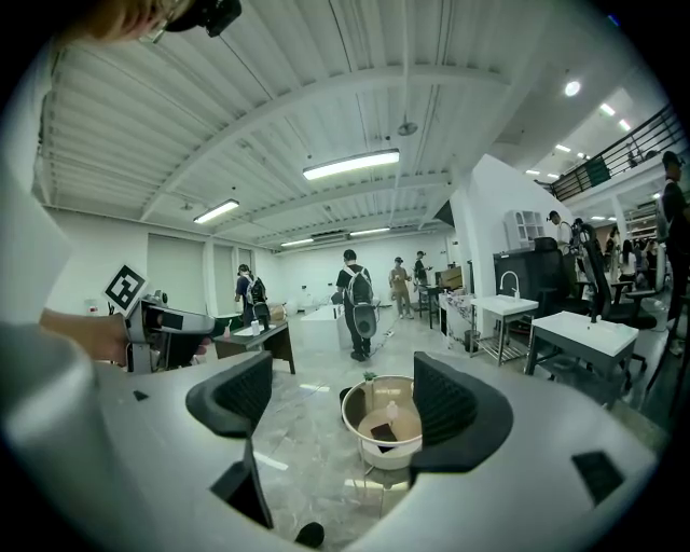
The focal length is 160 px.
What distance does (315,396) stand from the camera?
1.536 metres

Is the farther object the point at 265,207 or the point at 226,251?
the point at 226,251

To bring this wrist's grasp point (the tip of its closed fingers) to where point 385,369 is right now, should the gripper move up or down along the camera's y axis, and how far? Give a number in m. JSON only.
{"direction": "down", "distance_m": 1.216}

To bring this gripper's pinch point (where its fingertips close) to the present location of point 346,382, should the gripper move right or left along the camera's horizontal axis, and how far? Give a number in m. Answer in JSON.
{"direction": "right", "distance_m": 0.088}

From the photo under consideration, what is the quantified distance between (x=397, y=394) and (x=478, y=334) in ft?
5.736

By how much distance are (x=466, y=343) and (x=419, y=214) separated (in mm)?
3458

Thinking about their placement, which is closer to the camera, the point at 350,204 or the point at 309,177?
the point at 309,177

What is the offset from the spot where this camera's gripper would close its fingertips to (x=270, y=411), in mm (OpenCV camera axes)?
(-697, 1332, 1175)

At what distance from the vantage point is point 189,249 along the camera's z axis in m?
3.346

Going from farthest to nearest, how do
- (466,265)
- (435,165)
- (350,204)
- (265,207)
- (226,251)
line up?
1. (226,251)
2. (350,204)
3. (265,207)
4. (466,265)
5. (435,165)

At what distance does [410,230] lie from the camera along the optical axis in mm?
4805

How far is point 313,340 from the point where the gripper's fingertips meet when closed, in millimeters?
3013

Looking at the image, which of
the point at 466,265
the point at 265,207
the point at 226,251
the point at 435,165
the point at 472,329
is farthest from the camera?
the point at 226,251

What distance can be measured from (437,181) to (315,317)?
3.372 metres

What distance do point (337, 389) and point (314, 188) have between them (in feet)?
10.556

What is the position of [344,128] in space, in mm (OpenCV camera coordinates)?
(53, -1694, 1528)

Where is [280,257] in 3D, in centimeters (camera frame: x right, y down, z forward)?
(-200.4, -57.8, 533.6)

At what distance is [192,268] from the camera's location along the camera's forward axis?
3.417 metres

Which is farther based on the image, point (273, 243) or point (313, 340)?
point (273, 243)

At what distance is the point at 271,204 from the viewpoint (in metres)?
3.204

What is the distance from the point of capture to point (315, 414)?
1253 millimetres

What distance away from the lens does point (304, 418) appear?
119.9cm

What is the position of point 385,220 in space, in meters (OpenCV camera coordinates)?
(1.278, -1.510, 4.367)

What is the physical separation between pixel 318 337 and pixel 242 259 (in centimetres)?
400.5

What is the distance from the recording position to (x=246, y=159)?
5.747 ft

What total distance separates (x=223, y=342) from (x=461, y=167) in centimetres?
380.2

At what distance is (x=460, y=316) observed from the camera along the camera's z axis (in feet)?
6.837
